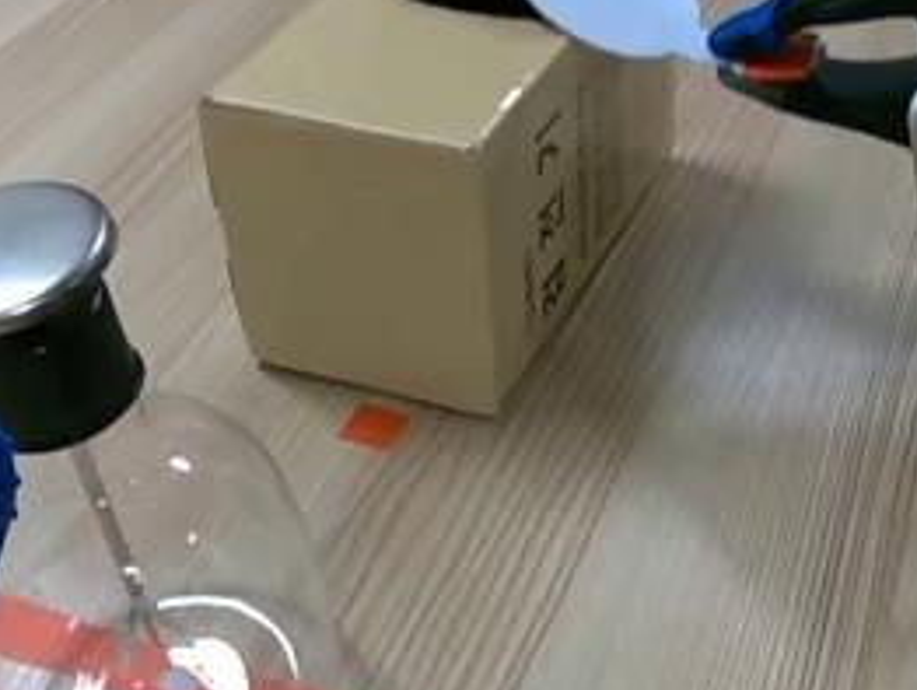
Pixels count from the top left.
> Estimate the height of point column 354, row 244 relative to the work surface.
approximately 6 cm
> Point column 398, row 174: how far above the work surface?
approximately 9 cm
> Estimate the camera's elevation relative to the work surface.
approximately 31 cm
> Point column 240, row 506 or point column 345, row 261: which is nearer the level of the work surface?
point column 345, row 261
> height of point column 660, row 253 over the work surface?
approximately 0 cm
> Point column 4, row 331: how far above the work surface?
approximately 15 cm
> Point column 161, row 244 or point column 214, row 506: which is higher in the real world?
point column 214, row 506
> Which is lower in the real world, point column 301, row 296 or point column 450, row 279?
point column 301, row 296
